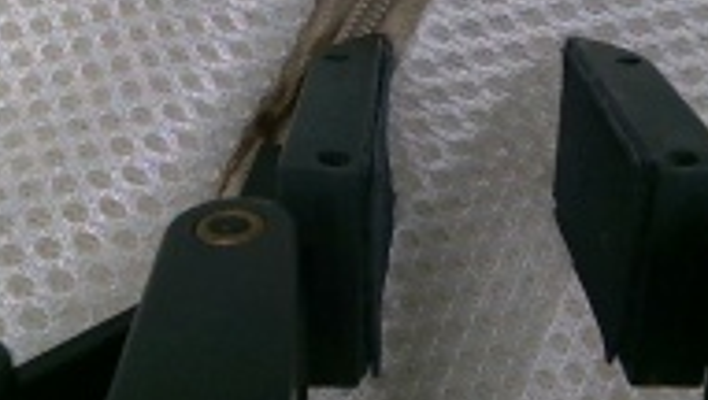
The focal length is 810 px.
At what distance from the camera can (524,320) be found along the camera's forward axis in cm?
10.9

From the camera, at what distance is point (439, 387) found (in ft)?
0.38

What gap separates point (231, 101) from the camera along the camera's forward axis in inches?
4.64

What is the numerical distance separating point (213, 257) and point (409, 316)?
0.05m

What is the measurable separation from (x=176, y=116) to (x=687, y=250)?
0.07m

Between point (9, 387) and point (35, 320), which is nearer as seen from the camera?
point (9, 387)

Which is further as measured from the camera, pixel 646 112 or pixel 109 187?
pixel 109 187

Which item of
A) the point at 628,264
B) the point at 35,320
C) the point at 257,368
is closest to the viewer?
the point at 257,368

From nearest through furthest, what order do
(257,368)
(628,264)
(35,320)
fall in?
1. (257,368)
2. (628,264)
3. (35,320)

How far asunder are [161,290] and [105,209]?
5.6cm

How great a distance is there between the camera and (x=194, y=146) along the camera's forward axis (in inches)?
4.62

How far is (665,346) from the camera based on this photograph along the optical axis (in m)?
0.08

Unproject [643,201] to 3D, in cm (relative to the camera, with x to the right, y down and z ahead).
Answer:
(2.8, 0.0, 7.5)

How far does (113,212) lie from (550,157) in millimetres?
60

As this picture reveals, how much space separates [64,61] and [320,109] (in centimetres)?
4.8

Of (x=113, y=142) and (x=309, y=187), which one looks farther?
(x=113, y=142)

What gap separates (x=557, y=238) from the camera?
0.342 feet

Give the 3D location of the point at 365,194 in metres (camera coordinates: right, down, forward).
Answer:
(0.001, -0.001, 0.078)

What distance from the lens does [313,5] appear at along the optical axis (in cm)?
11.9

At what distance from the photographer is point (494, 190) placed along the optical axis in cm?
10.6

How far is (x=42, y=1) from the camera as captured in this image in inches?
4.57

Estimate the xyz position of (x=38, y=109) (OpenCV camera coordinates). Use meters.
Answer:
(-0.043, -0.013, 0.115)
